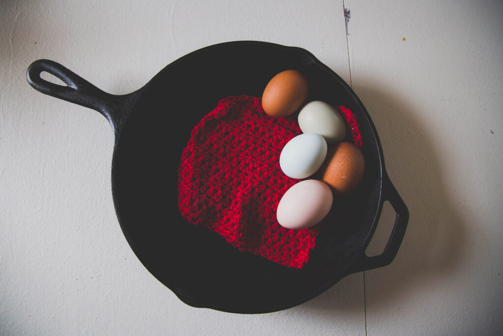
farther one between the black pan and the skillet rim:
the black pan
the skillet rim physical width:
24.8 cm
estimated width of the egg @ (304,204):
4.2 cm
